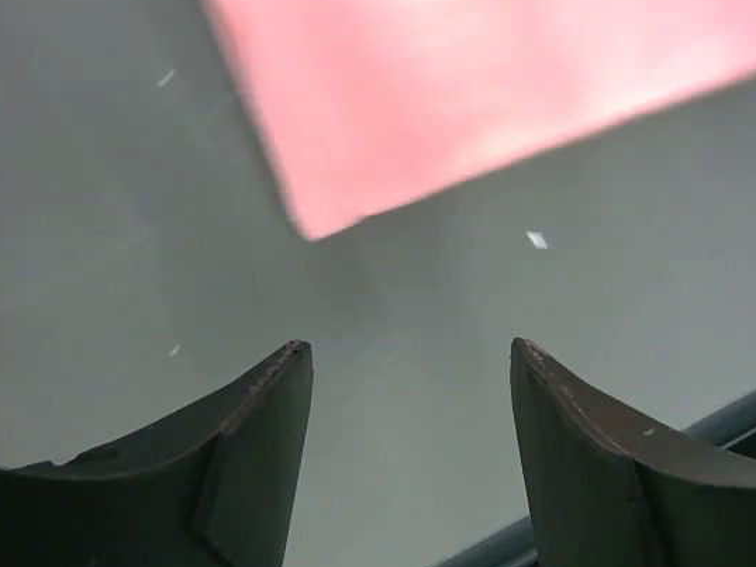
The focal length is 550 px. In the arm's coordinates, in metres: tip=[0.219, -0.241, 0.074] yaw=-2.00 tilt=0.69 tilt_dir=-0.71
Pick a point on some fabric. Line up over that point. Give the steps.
Fabric: at (400, 71)
Going straight down, the gripper lands at: (374, 301)
Offset right in the image: about 0.006 m
Offset up in the image: about 0.080 m
Image right, in the arm's axes = (cos(yaw), sin(yaw)) = (cos(-2.00), sin(-2.00)) = (-0.416, -0.909)
Image up, in the arm's axes = (-sin(yaw), cos(yaw)) = (0.909, -0.416)
Move = offset right * image right + offset up * image up = 0.006 * (-0.416, -0.909) + 0.080 * (0.909, -0.416) = (0.070, -0.039) m
New position = tip + move = (0.219, -0.241) + (0.070, -0.039) = (0.289, -0.280) m
Length of the move = sqrt(0.070^2 + (-0.039)^2) = 0.080 m
Lined up before moving (within 0.02 m)? 0.080 >= 0.02, so no
